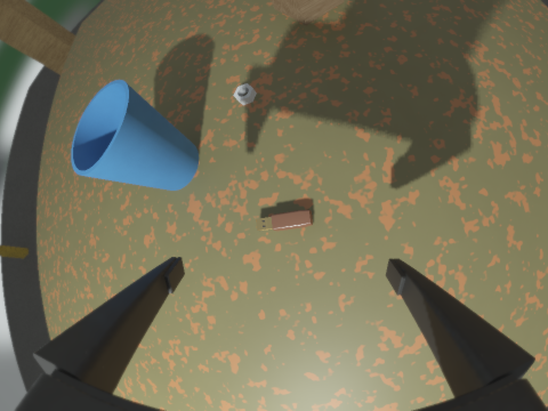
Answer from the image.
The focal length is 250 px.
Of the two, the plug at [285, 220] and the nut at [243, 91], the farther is the nut.
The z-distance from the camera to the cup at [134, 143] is 13.7 cm.
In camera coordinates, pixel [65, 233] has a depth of 28.1 cm.
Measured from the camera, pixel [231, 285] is 18.4 cm away.
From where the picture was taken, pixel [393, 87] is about 16.9 cm away.
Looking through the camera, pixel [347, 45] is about 18.8 cm away.
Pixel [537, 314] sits 10.2 cm from the camera.
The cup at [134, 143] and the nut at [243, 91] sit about 11.2 cm from each other.
